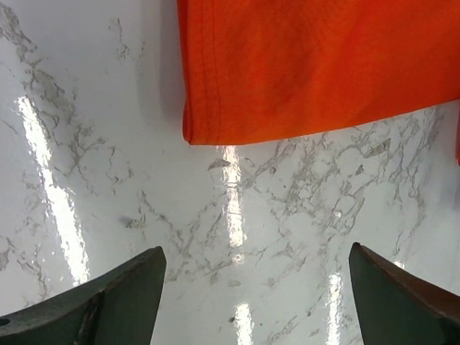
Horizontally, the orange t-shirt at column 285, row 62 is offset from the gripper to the right.
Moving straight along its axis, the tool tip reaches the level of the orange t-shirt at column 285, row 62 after 10.1 centimetres.
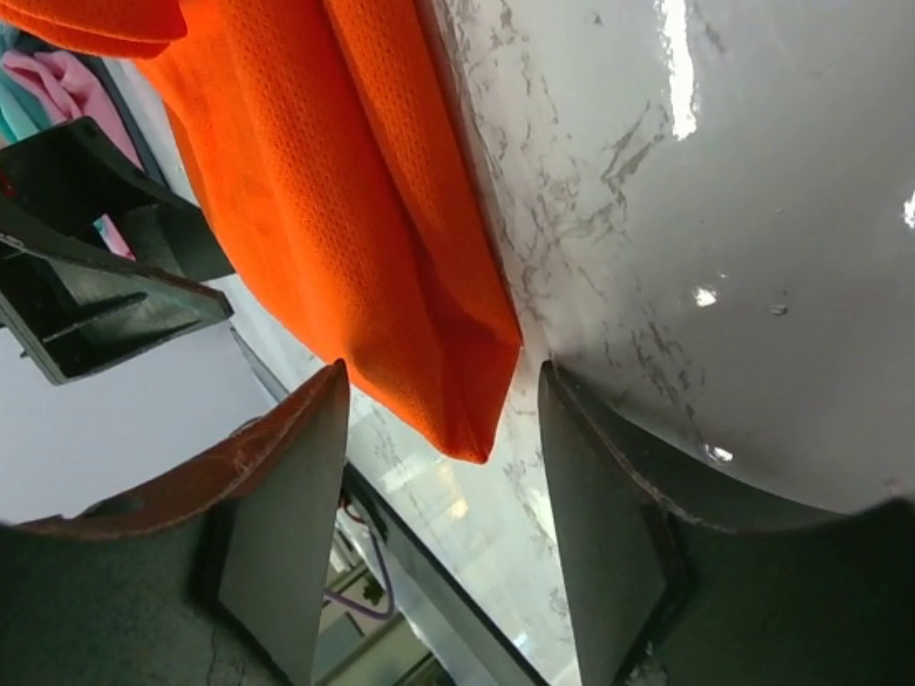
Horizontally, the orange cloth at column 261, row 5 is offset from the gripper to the left.
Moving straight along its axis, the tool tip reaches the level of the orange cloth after 2.8 centimetres.
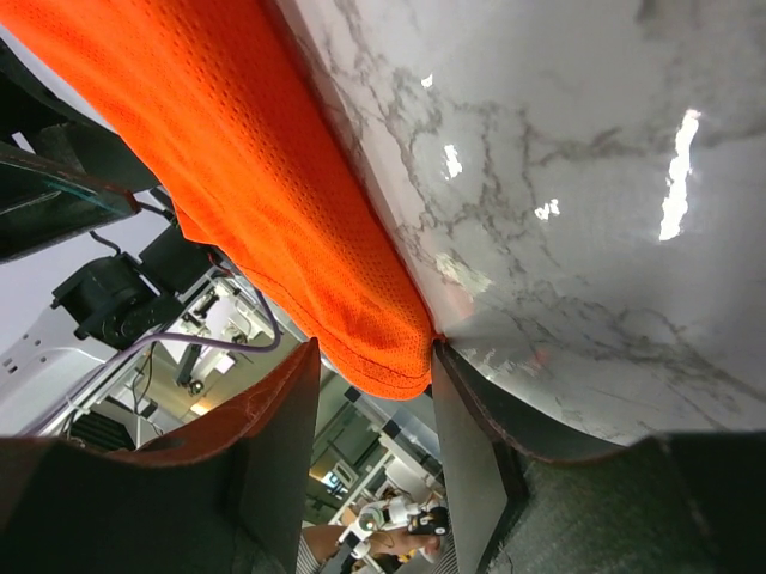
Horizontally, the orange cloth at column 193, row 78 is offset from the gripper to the left.
